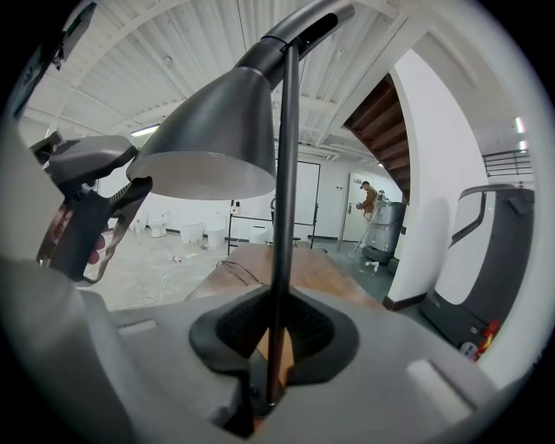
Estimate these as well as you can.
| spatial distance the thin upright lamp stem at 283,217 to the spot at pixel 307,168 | 1.93 metres |
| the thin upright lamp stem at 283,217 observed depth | 0.07 metres |
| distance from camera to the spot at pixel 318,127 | 2.42 metres |
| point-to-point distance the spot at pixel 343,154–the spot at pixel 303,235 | 2.55 metres |
